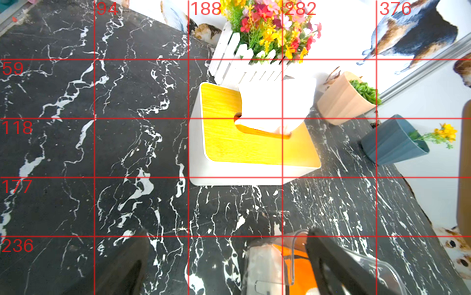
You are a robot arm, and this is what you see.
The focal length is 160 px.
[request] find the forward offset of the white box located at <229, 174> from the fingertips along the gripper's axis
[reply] 13.5 cm
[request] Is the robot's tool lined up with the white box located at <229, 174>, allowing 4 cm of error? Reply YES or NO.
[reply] NO
